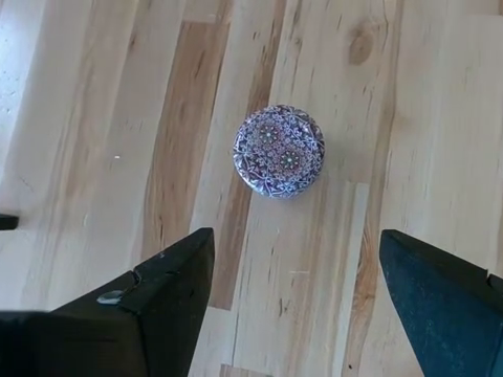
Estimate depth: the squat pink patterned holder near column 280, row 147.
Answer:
~228 millimetres
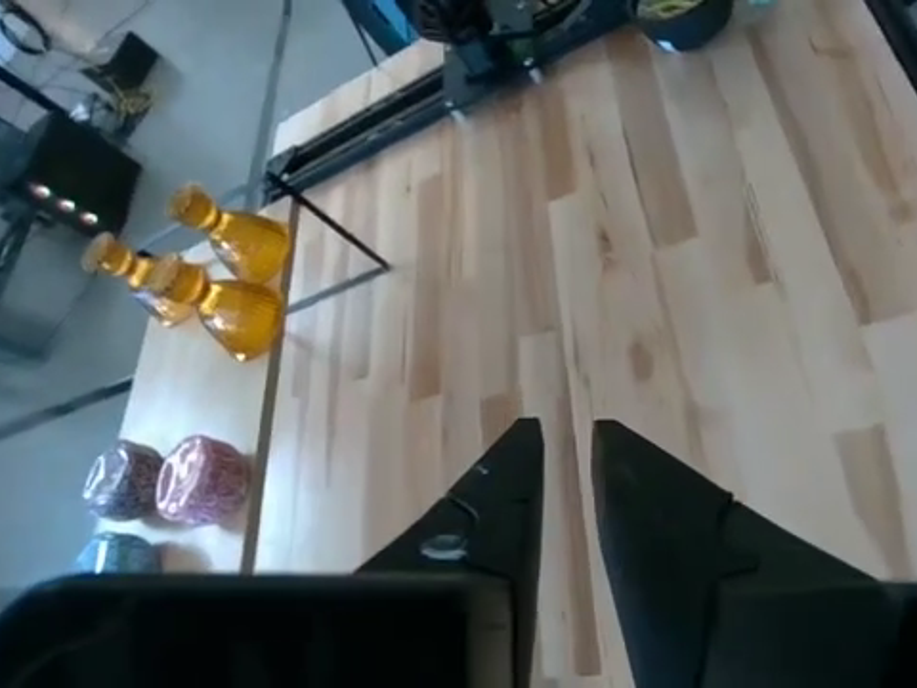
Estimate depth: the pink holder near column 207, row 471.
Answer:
~425 millimetres
